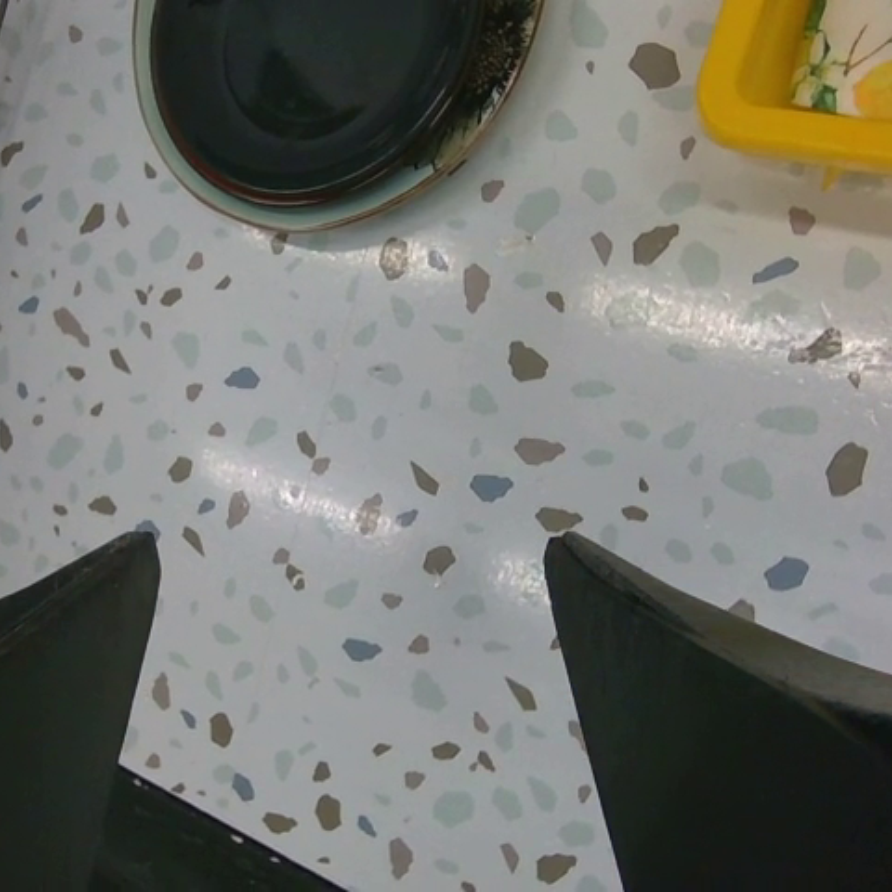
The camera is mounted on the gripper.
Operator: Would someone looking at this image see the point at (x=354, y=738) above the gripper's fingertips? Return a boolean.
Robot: false
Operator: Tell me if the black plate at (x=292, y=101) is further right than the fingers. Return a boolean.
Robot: false
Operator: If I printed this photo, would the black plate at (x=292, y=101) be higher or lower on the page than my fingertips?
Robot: higher
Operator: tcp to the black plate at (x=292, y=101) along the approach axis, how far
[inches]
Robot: 9.7 in
